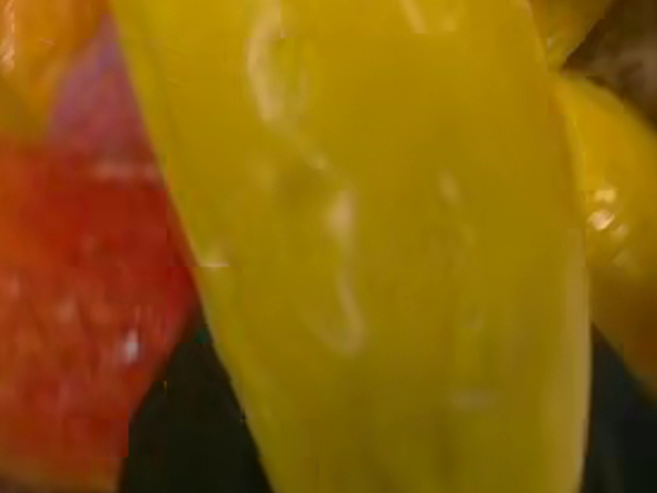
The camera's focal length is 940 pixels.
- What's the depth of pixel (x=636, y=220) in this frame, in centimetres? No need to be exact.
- 14 centimetres
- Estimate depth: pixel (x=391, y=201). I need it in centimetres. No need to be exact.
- 5 centimetres
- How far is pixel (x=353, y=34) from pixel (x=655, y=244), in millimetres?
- 94 millimetres
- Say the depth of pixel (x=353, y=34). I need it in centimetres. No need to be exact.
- 5 centimetres
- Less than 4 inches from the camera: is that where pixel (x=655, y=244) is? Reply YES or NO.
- NO
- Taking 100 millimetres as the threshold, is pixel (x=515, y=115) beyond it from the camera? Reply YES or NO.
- NO
